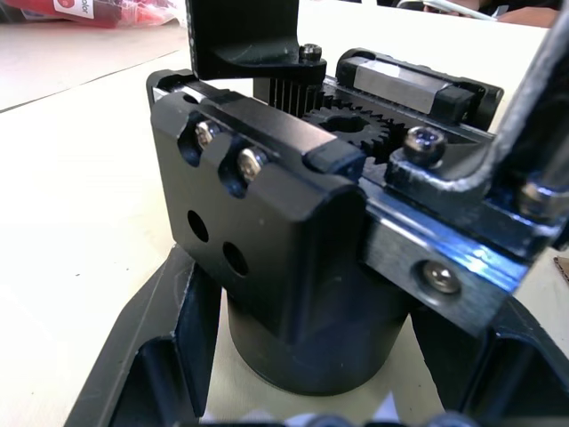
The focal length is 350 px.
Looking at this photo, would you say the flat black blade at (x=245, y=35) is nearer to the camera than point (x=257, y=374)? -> Yep.
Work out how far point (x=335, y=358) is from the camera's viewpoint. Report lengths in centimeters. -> About 7.4 cm.
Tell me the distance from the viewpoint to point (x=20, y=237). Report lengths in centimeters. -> Roughly 12.6 cm from the viewpoint.
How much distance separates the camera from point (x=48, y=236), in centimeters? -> Roughly 12.7 cm from the viewpoint.
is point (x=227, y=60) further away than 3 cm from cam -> Yep.
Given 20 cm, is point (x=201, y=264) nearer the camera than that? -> Yep.
